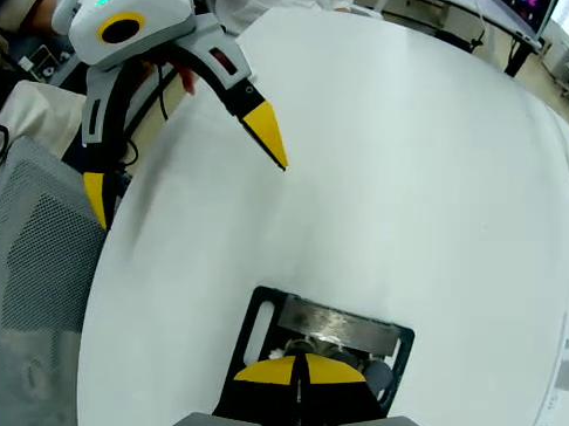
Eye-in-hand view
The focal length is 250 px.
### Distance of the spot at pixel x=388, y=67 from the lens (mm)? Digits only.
284

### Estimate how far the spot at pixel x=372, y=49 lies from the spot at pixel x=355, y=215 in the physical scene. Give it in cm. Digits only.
28

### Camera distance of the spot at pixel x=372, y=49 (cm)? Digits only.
30

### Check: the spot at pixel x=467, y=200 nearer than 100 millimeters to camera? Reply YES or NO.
NO

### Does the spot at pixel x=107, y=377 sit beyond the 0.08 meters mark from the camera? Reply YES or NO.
YES

